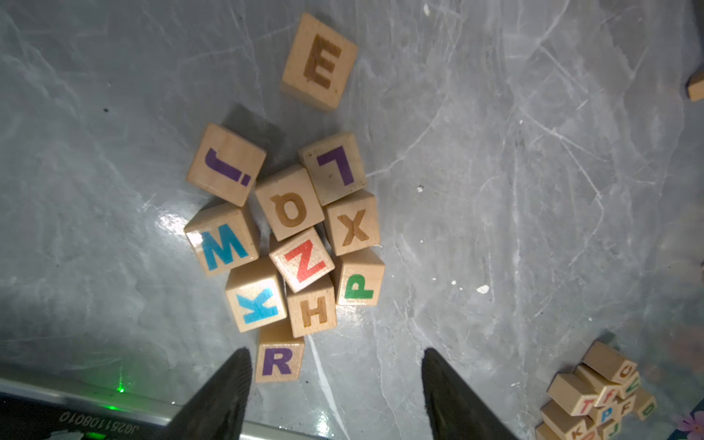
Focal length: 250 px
Operator: I need the actual distance from point column 429, row 399 to point column 361, row 135, not the on-screen one. A rough figure will do. Reply in plain English.
Robot: About 13 cm, straight-line.
Operator: I need the actual distance from point column 461, row 327 to point column 69, row 220, not the on-screen one. A rough figure will do. Reply in plain English.
Robot: About 30 cm, straight-line.
Operator: I need the actual distance from point column 82, row 90 to point column 65, row 256, not the on-screen one. A rough figure will do. Reply in plain English.
Robot: About 8 cm, straight-line.
Operator: Camera distance of point column 69, row 220? A rough figure will do. Reply in plain English.
Robot: 13 cm.
Operator: Which lies at a shorter distance from the camera: point column 473, row 65 or point column 429, row 399? Reply in plain English.
Robot: Looks like point column 429, row 399.
Operator: So how far away from us is point column 361, row 135 in this picture? A rough figure will do. Reply in plain English.
Robot: Around 16 cm.
Operator: i need the depth for point column 82, row 90
A rough figure will do. Reply in plain English.
Robot: Somewhere near 12 cm.
